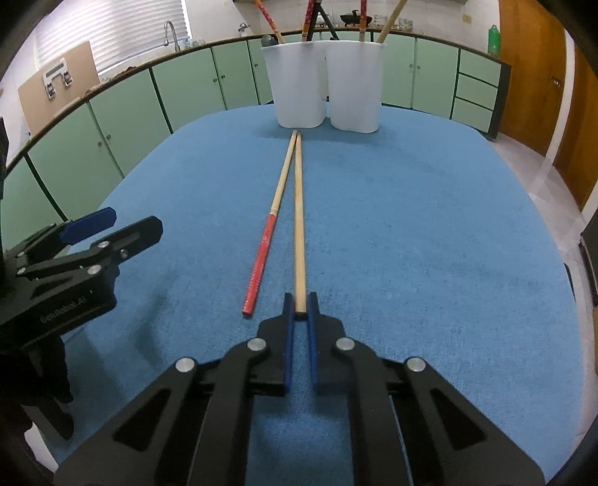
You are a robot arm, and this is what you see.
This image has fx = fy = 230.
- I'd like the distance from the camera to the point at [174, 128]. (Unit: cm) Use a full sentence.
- The scene depth at the point at [174, 128] is 117.3 cm.
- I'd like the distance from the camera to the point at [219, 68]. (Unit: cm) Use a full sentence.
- The scene depth at the point at [219, 68] is 120.5 cm.
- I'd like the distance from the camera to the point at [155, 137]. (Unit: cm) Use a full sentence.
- The scene depth at the point at [155, 137] is 108.5 cm.
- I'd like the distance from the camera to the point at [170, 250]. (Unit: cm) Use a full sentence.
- The scene depth at the point at [170, 250] is 16.7 cm.
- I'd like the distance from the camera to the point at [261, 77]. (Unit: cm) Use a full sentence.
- The scene depth at the point at [261, 77] is 163.0 cm.
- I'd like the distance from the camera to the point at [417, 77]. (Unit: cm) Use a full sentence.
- The scene depth at the point at [417, 77] is 129.4 cm.
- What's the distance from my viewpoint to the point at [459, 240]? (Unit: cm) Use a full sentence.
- Judging by eye, the point at [459, 240] is 14.4 cm from the camera.
